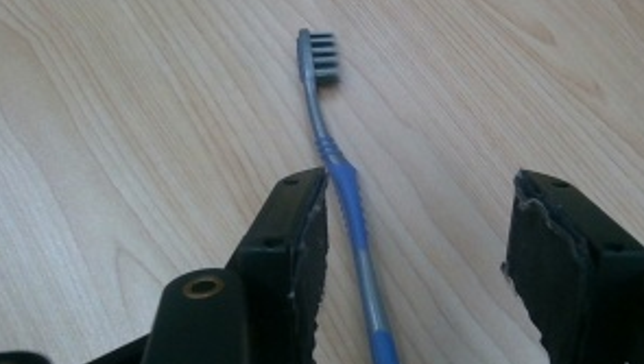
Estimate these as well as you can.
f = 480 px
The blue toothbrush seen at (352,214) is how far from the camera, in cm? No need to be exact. That's 19 centimetres.
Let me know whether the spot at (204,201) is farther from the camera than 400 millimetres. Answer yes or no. no
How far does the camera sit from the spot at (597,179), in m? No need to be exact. It's about 0.21 metres away.
